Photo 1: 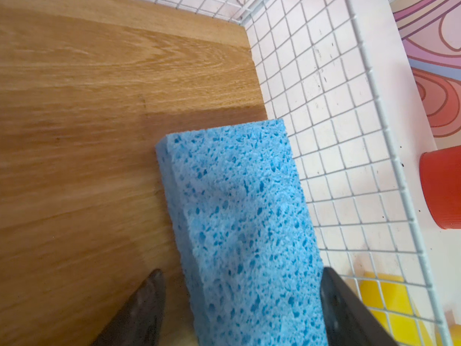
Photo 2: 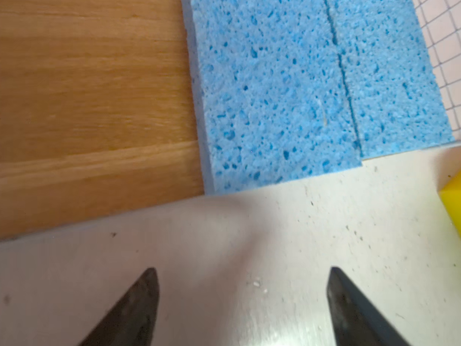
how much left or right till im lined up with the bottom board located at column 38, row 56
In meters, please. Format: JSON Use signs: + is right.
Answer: {"right_m": -0.07}
